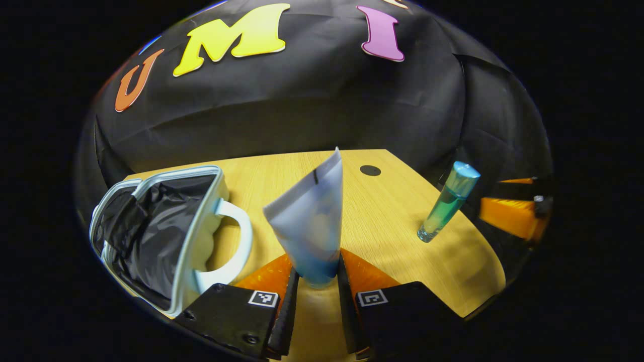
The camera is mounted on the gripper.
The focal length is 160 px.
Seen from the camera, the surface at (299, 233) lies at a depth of 6.9 centimetres.
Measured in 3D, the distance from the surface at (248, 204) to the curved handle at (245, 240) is 12.8 centimetres.
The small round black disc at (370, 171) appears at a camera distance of 38.1 centimetres.
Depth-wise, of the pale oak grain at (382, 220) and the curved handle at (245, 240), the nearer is the curved handle.
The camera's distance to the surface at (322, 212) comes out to 7.2 centimetres.
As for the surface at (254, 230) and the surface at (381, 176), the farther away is the surface at (381, 176).
